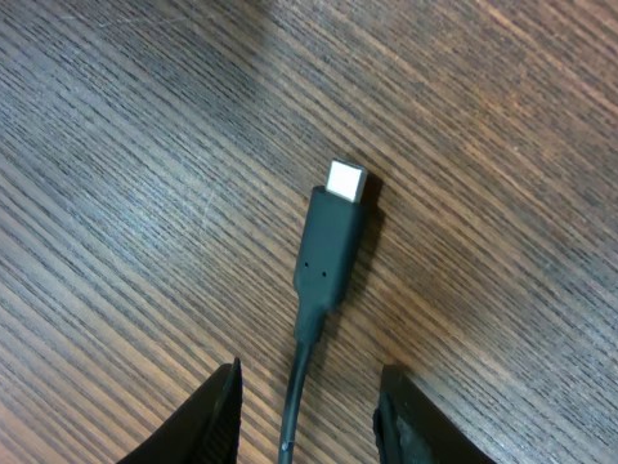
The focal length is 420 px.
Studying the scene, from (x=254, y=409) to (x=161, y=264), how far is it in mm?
47

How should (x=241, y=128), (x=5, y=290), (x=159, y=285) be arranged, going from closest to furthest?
(x=241, y=128)
(x=159, y=285)
(x=5, y=290)

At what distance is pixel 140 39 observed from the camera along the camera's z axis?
0.297 feet

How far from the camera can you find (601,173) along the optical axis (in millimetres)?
72

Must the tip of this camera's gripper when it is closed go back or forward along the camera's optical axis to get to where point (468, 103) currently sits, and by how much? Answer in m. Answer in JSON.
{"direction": "back", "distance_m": 0.020}

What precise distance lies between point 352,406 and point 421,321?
31 millimetres

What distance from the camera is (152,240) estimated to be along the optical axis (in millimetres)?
107

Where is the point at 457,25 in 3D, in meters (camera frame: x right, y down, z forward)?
(0.026, -0.036, 0.072)

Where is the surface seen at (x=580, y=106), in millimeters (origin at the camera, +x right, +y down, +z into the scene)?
(46, -21, 70)

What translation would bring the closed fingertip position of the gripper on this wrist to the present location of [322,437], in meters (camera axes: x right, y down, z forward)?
(0.003, 0.020, 0.015)

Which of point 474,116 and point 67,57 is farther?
point 67,57

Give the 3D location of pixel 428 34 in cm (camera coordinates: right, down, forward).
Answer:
(2.1, -3.5, 7.3)

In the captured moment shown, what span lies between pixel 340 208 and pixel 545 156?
3.8 centimetres

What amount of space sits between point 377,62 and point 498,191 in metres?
0.03

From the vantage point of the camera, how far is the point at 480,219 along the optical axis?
80 mm

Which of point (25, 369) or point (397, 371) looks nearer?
point (397, 371)

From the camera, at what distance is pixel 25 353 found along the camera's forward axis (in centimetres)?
14.0

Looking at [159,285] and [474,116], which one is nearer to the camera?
[474,116]

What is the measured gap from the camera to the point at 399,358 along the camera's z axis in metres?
0.10

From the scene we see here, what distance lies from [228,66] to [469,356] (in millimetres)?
80

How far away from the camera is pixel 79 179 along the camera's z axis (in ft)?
0.35

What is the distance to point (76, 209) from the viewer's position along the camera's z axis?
112 mm

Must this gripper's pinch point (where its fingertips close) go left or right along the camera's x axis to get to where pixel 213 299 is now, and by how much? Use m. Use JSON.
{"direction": "left", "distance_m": 0.025}

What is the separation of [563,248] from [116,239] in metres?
0.10

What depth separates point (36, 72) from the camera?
102 mm

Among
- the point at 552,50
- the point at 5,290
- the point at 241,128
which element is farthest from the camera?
the point at 5,290

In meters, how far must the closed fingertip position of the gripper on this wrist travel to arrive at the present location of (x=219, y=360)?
0.03
